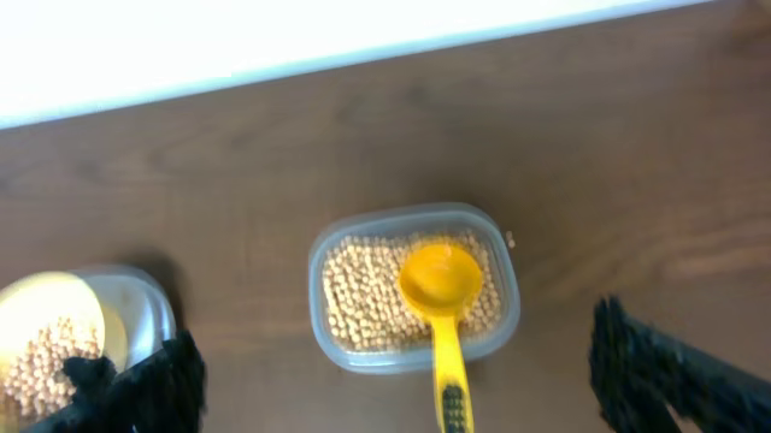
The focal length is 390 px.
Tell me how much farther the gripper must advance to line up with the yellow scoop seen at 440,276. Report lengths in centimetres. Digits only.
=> 20.1
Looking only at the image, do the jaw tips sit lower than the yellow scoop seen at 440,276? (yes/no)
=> Yes
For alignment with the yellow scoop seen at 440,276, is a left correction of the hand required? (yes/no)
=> No
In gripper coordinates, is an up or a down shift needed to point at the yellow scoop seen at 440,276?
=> down
